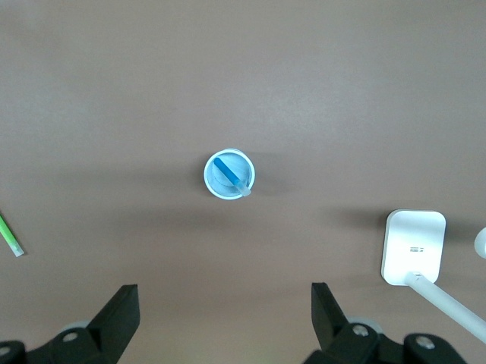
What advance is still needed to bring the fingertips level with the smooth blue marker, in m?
0.359 metres from the fingertips.
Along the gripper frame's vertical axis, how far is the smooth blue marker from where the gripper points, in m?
Just 0.013 metres up.
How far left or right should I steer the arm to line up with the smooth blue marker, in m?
Estimate: 0.006 metres to the right.
